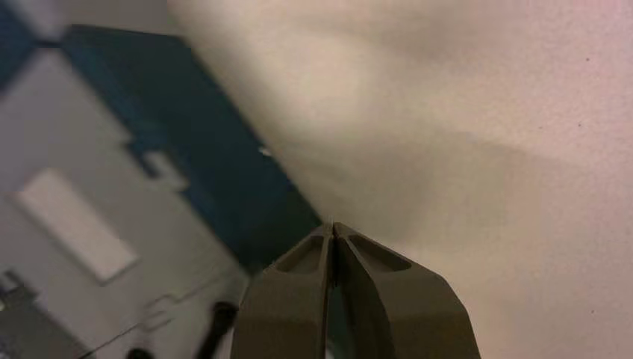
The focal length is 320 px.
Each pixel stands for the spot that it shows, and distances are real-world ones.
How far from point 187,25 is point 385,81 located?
0.332 feet

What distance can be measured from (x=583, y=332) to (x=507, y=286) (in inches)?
2.17

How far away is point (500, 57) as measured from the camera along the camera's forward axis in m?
0.145

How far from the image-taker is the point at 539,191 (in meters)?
0.163

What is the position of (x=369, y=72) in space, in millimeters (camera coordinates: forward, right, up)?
(154, 27, 53)

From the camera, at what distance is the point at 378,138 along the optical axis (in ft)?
0.537

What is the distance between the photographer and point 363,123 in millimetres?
162

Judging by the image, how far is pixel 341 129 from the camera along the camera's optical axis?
16.4 centimetres

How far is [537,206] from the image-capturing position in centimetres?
16.6

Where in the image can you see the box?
(217, 172)

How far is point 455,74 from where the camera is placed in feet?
0.490

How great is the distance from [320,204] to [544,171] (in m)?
0.116

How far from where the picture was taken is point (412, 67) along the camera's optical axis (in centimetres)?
15.1

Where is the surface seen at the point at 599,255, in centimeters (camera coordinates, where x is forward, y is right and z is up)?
(17.1, 15.5, -4.1)

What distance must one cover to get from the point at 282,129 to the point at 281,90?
2.0 centimetres
